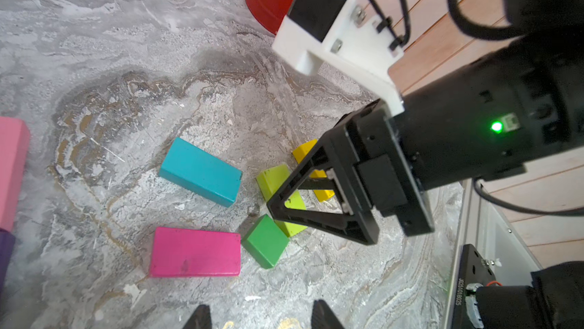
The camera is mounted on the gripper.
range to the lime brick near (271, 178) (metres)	0.21
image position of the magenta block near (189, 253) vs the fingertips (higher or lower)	higher
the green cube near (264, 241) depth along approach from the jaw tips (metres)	0.08
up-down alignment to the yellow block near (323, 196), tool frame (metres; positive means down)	+0.03
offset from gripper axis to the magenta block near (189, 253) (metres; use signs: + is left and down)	[+0.05, +0.02]
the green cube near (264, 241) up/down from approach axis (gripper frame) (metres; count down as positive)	+0.03
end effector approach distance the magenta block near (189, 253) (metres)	0.05
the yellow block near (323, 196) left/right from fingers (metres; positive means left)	-0.06
